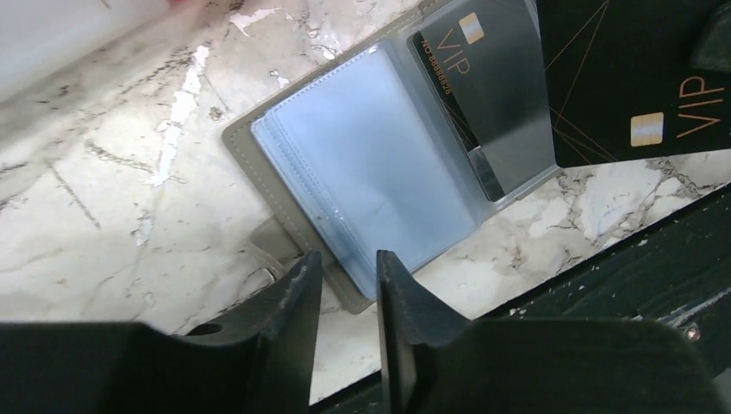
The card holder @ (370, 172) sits 6.4 in from the camera.
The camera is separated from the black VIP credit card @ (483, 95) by 6.6 in.
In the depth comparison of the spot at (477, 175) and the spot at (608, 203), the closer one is the spot at (477, 175).
